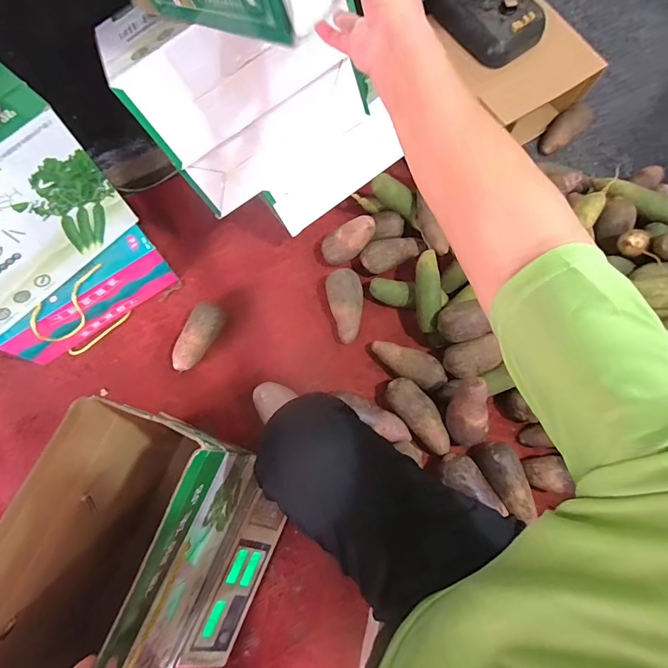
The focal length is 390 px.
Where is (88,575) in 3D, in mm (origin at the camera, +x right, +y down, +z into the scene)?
(-339, 333, 536)

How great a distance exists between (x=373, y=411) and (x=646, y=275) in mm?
536

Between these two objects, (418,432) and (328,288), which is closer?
(418,432)

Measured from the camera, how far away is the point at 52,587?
0.487 meters

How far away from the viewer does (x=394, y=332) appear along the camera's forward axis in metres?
0.877

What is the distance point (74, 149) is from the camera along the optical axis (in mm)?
614

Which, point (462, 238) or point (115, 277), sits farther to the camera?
point (115, 277)

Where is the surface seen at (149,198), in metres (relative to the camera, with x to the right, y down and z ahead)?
(-0.471, -0.346, 0.988)

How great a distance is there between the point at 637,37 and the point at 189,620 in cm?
185.1

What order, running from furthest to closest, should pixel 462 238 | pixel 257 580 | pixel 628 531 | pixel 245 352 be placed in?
pixel 245 352 → pixel 257 580 → pixel 462 238 → pixel 628 531

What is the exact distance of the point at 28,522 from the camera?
38.5 cm

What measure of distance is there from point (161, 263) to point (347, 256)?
40.3 cm

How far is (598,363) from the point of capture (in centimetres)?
21.1

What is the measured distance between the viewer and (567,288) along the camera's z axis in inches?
9.21

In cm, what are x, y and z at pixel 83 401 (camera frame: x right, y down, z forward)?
(-25.1, 6.8, 38.8)

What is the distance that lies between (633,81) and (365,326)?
101.4cm

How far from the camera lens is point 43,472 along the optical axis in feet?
1.219

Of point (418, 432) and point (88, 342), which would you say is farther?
point (88, 342)

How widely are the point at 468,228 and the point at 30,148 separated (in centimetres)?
63.8

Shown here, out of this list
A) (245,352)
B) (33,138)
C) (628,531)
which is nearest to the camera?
(628,531)

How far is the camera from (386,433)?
2.496 feet

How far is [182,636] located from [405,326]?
2.296 ft

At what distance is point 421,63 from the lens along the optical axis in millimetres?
285
